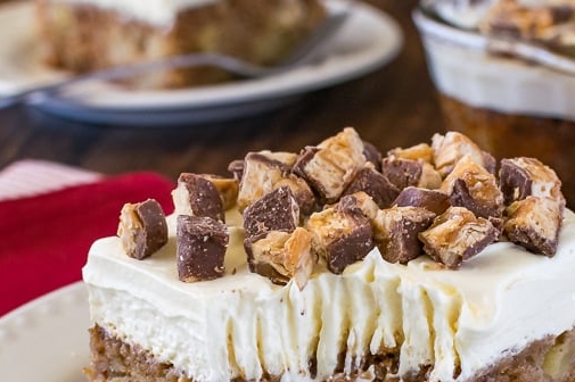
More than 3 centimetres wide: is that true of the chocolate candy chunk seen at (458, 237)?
no
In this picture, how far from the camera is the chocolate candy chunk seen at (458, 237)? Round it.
36 centimetres
